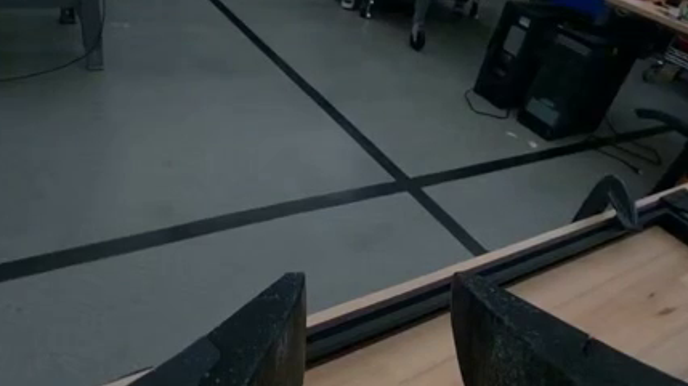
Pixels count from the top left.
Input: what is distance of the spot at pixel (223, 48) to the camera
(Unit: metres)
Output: 2.9 meters.
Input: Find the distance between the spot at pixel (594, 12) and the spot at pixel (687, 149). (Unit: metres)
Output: 1.1 meters.
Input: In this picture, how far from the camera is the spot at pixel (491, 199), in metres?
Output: 2.2 meters.
